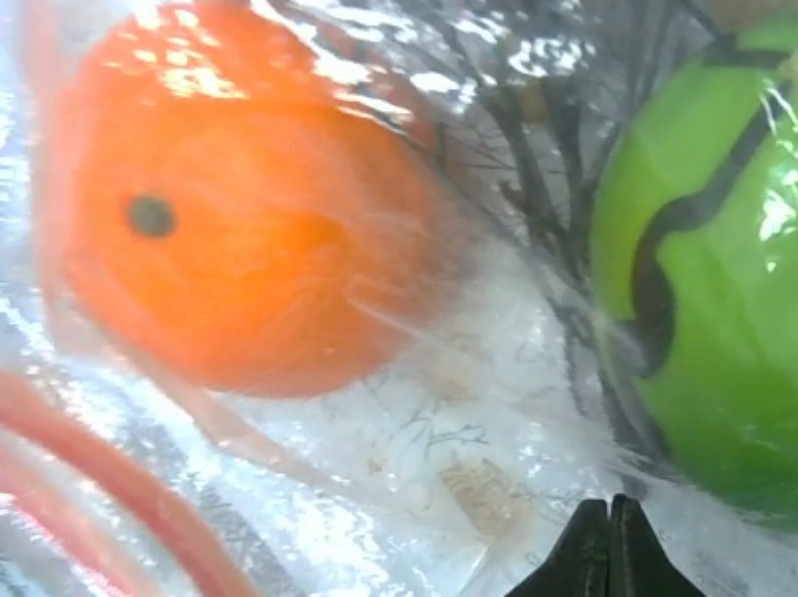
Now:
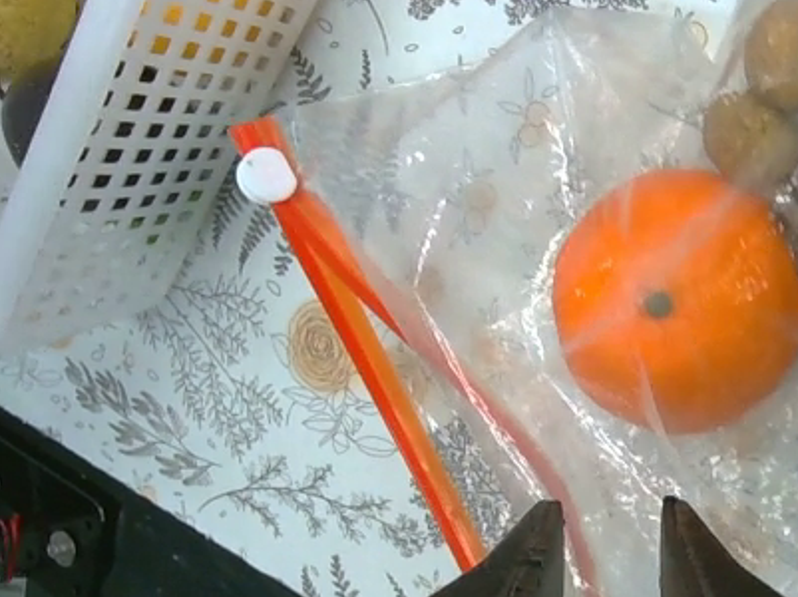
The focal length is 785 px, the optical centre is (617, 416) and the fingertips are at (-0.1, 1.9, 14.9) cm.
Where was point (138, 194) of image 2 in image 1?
out of view
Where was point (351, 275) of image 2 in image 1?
out of view
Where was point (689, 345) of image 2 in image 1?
[215, 269]
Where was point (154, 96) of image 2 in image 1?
out of view
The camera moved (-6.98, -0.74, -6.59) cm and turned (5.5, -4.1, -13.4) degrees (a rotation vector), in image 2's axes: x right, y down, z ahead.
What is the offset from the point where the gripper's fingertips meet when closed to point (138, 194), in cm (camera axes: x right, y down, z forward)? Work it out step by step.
Same point in image 1: out of view, so can't triangulate
Depth ≈ 28.1 cm
Right of the camera ≈ -17.4 cm
Down from the camera ≈ -8.1 cm
From the fingertips = (right, down, depth) - fingertips = (-17.4, -8.1, 28.1) - (-0.1, 1.9, 14.9) = (-17.3, -10.0, 13.2) cm
Between the fingers? no
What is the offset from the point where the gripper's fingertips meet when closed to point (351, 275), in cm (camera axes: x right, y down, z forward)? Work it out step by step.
Same point in image 1: out of view, so can't triangulate
Depth ≈ 23.8 cm
Right of the camera = (x - centre x) × depth / focal length = (351 - 617) × 23.8 / 785 = -8.1 cm
Down from the camera = (y - centre y) × depth / focal length = (275 - 416) × 23.8 / 785 = -4.3 cm
From the fingertips = (right, down, depth) - fingertips = (-8.1, -4.3, 23.8) - (-0.1, 1.9, 14.9) = (-8.0, -6.2, 8.9) cm
Between the fingers? no
